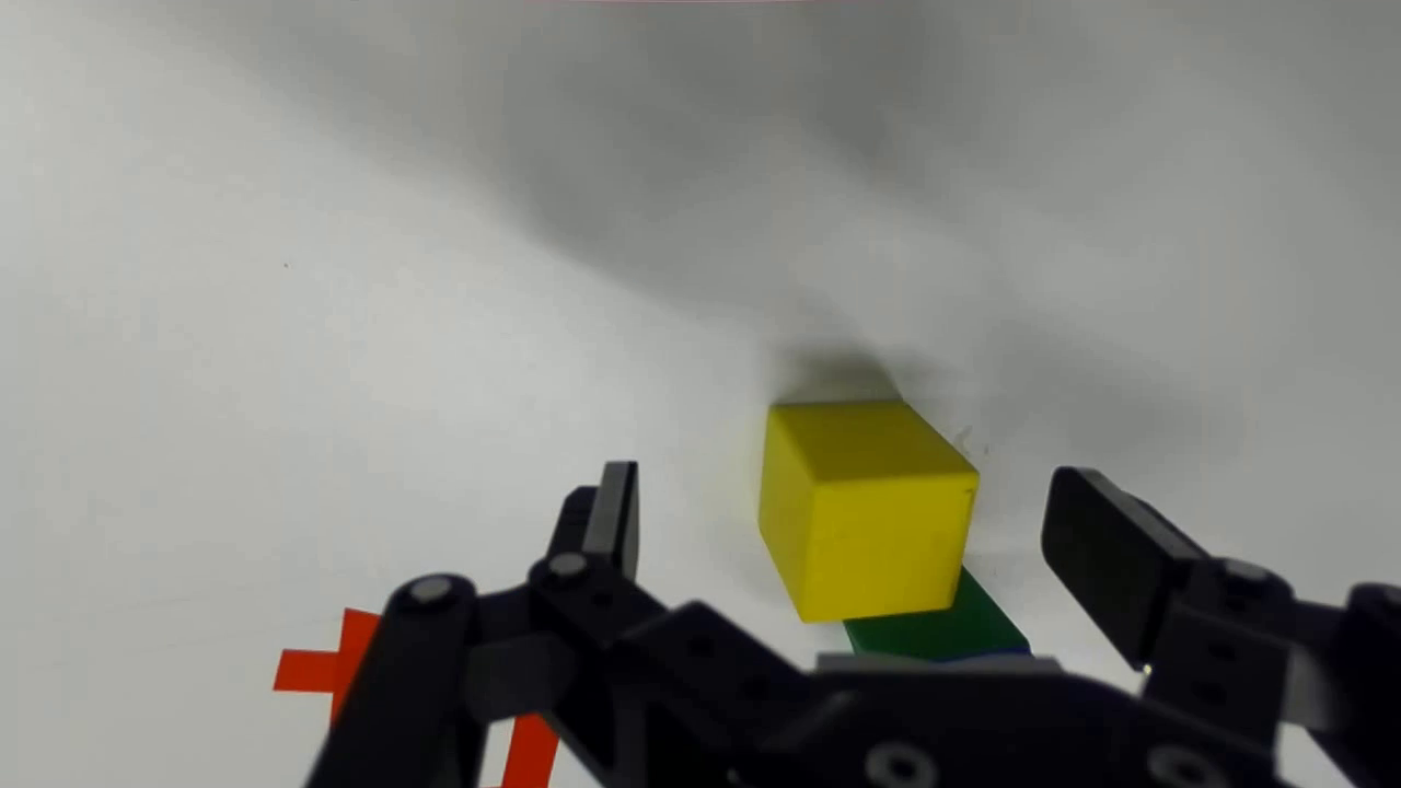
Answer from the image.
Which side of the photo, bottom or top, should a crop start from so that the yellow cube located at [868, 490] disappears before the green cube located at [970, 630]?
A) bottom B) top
B
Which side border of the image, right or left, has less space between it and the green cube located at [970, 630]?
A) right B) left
A
